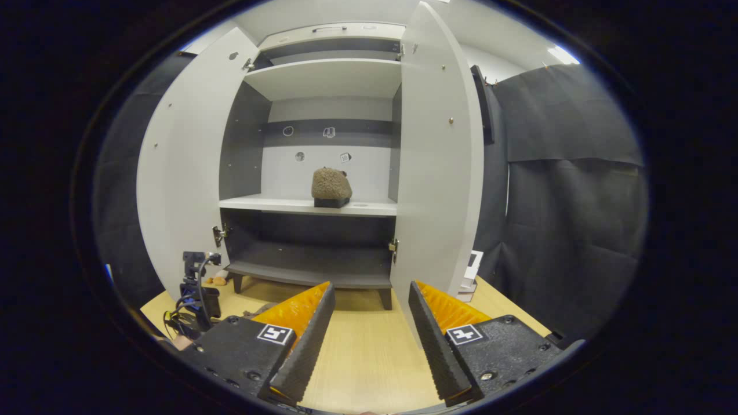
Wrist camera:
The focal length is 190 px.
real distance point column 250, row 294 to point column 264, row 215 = 340 millimeters.
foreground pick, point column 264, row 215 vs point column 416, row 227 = Point column 416, row 227.
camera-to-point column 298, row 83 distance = 454 millimeters.
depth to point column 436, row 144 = 206 millimeters.
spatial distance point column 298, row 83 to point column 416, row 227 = 620 millimeters.
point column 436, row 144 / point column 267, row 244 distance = 616 millimeters.
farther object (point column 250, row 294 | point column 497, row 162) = Point column 497, row 162.
